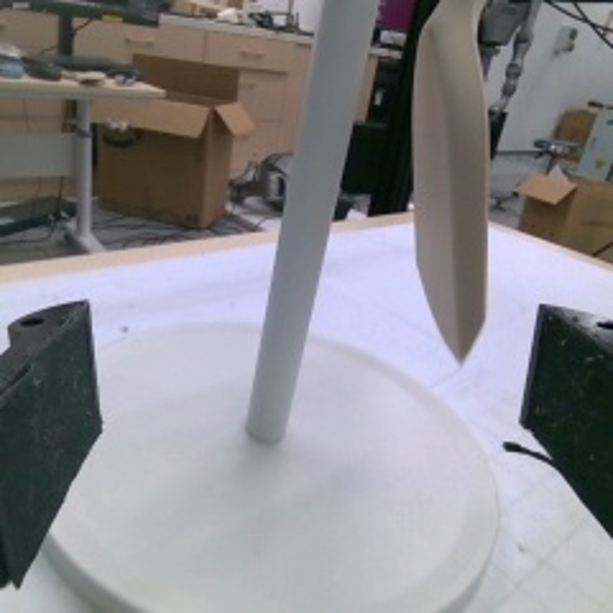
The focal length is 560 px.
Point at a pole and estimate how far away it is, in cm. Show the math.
Location: (302, 218)
Endpoints: (284, 214), (329, 224)
Apparent size = √((329 - 284)² + (224 - 214)²) = 46 px
True size ≈ 1.7 cm
Depth = focal length · true size / apparent size = 560 · 1.7 / 46 = 20.7 cm
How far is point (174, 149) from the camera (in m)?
2.340
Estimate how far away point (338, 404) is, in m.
0.287
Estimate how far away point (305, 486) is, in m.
0.232
